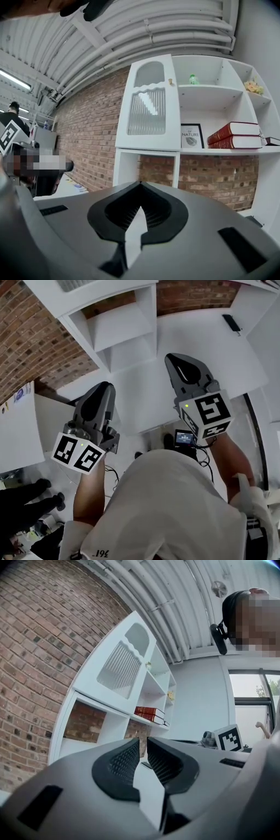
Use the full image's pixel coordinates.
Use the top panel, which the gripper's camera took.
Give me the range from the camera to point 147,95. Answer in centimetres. ~40.2 cm
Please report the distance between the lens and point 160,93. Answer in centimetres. ~37.1 cm
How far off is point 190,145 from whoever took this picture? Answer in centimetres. ~45.7 cm
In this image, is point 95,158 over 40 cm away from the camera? yes
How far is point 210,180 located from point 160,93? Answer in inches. ~25.9 in
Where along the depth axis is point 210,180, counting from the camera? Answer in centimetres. ~44.1 cm
